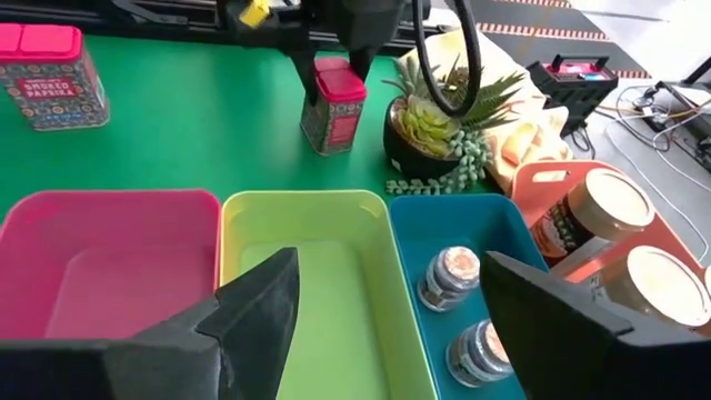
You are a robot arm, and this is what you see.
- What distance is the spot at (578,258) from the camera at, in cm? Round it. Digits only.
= 32
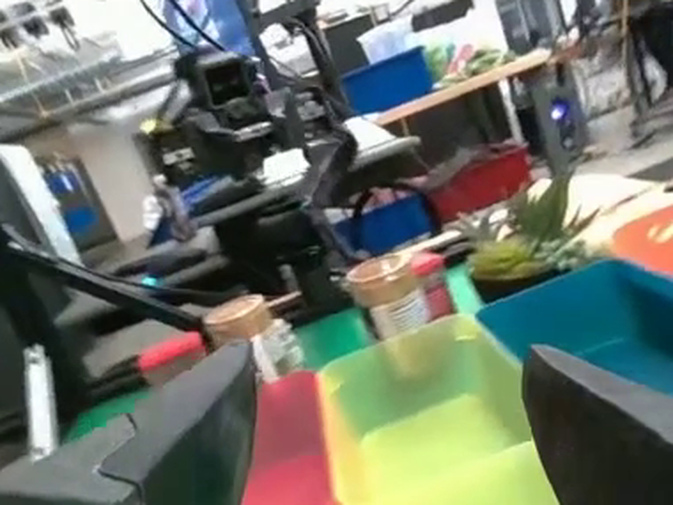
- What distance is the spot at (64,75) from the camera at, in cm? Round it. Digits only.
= 415
